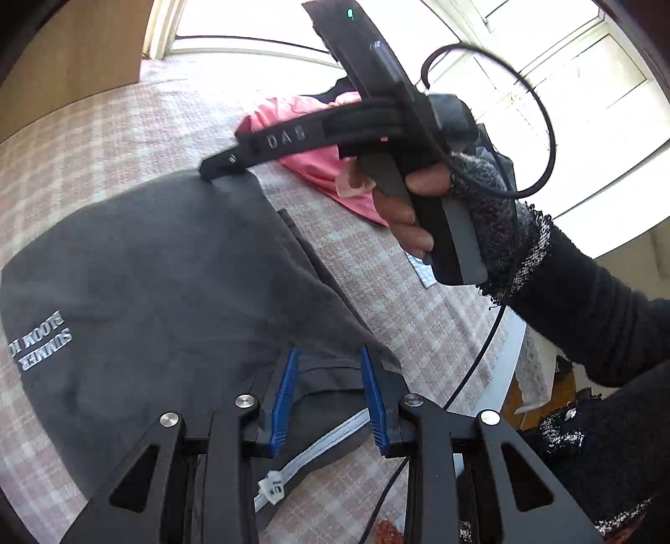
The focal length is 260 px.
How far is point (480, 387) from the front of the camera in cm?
28.3

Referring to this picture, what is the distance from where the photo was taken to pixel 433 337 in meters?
0.26

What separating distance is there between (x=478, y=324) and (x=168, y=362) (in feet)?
1.19

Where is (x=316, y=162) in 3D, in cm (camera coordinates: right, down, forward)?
(-1.7, -13.0, 25.5)

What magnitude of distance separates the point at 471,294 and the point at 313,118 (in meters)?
0.32

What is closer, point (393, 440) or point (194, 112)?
point (393, 440)

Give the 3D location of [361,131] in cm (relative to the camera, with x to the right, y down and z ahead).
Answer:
(1.5, -7.9, 11.6)

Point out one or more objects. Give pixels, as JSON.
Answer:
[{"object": "black cable", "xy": [473, 368]}, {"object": "brown wooden panel", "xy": [70, 55]}, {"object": "dark grey printed garment", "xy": [167, 272]}]

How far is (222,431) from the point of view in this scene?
60mm

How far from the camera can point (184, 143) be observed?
0.19 metres

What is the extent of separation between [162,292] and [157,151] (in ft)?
0.45

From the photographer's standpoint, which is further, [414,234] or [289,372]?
[414,234]

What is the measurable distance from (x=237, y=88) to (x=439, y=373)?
0.43 m

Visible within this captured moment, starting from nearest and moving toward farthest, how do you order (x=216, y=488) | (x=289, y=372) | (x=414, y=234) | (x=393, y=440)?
(x=216, y=488), (x=393, y=440), (x=289, y=372), (x=414, y=234)

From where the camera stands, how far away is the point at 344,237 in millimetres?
248

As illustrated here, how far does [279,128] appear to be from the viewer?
0.413 feet

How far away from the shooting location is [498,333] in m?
0.35

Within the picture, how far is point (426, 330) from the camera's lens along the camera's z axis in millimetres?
262
